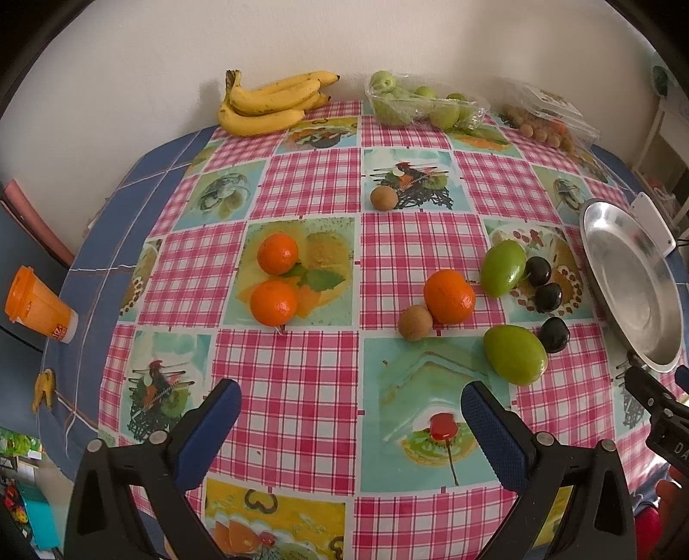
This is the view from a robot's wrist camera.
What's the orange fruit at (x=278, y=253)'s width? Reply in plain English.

The physical width of the orange fruit at (x=278, y=253) comes out to 3.6cm.

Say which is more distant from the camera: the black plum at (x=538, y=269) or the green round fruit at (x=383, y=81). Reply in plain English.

Between the black plum at (x=538, y=269) and the green round fruit at (x=383, y=81), the object deeper in the scene is the green round fruit.

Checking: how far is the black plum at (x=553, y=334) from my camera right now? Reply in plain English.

The estimated depth of the black plum at (x=553, y=334) from the camera is 16.2cm.

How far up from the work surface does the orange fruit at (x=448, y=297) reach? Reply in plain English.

The orange fruit at (x=448, y=297) stands 3.3cm high.

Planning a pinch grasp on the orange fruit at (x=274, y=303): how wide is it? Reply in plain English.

Edge to edge, the orange fruit at (x=274, y=303) spans 3.6cm.

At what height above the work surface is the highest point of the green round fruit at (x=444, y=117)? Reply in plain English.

Measured up from the work surface, the highest point of the green round fruit at (x=444, y=117) is at 4.5cm.

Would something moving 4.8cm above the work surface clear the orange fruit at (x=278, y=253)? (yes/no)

Yes

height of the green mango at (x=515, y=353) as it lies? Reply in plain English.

The green mango at (x=515, y=353) stands 3.0cm high.

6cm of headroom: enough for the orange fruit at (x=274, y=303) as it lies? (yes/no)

Yes

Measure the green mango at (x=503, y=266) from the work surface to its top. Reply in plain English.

The green mango at (x=503, y=266) stands 3.1cm high.

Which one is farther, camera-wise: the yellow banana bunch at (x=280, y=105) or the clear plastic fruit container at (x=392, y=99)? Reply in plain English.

Between the yellow banana bunch at (x=280, y=105) and the clear plastic fruit container at (x=392, y=99), the more distant from the lens is the yellow banana bunch.

